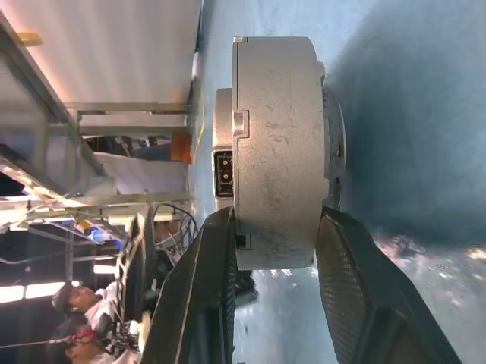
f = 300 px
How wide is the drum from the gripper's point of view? 47 millimeters
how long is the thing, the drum 75 millimeters
